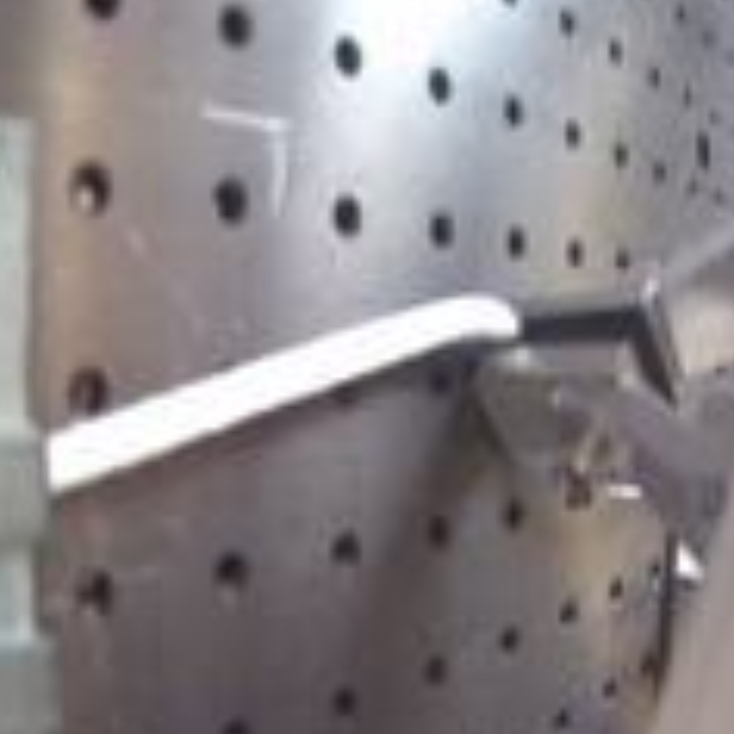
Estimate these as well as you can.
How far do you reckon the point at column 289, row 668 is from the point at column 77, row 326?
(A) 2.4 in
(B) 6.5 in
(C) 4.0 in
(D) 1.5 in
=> A
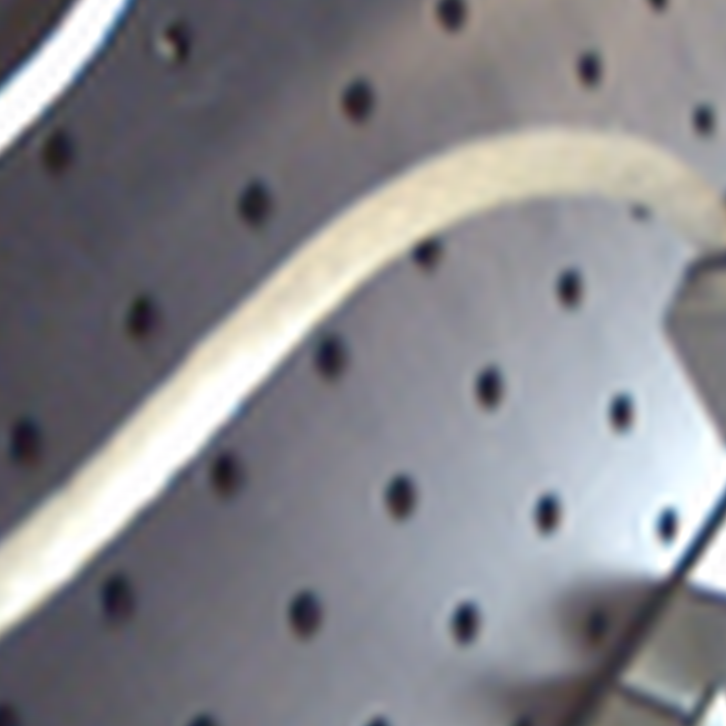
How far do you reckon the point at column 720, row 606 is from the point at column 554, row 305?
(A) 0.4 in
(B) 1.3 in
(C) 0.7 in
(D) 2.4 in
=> D
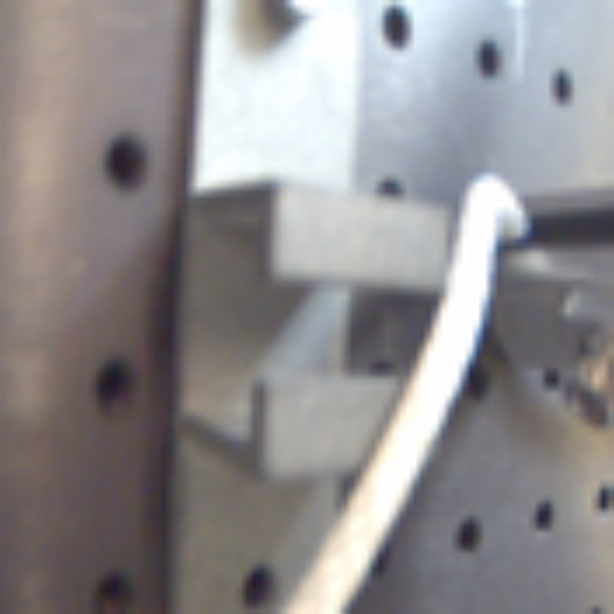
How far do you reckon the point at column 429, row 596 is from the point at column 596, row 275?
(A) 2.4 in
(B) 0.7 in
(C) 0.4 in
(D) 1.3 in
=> A
